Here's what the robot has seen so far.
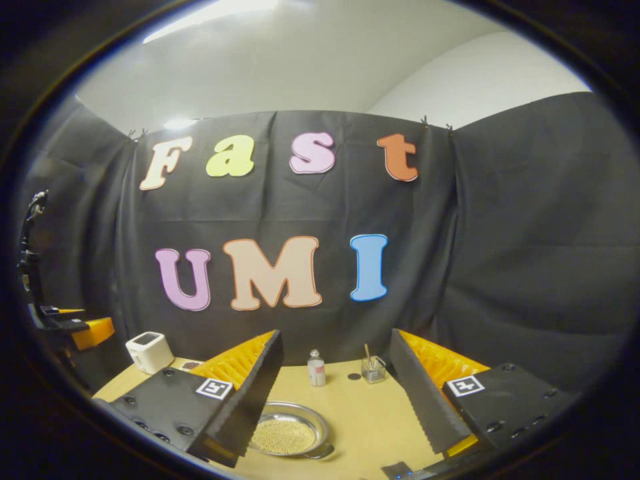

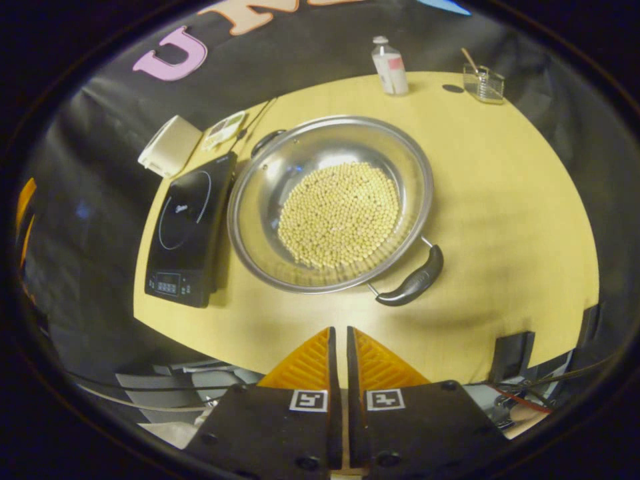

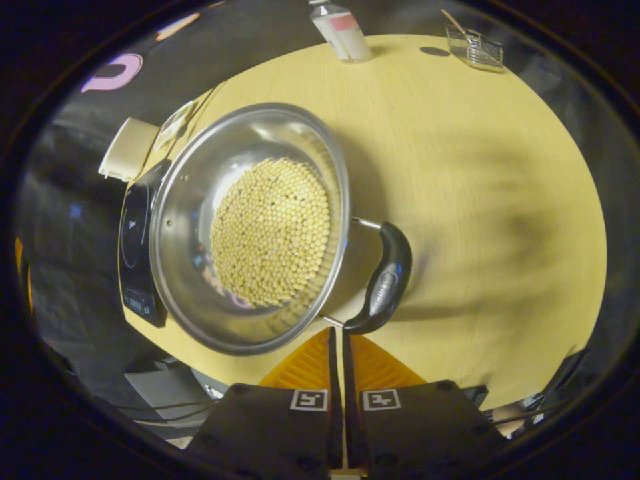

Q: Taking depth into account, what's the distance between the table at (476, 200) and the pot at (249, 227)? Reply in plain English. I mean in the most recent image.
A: Straight-line distance, the table at (476, 200) to the pot at (249, 227): 252mm.
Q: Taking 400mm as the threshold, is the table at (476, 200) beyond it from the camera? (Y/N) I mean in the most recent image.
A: N
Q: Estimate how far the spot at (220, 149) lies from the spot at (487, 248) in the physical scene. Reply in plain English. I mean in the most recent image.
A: Taking depth into account, the spot at (487, 248) and the spot at (220, 149) are 322mm apart.
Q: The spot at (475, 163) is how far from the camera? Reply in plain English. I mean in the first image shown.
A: The depth of the spot at (475, 163) is 732mm.
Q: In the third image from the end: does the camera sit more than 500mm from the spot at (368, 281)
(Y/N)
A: Y
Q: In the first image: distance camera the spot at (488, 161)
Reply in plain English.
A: The distance between the lens and the spot at (488, 161) is 657mm.
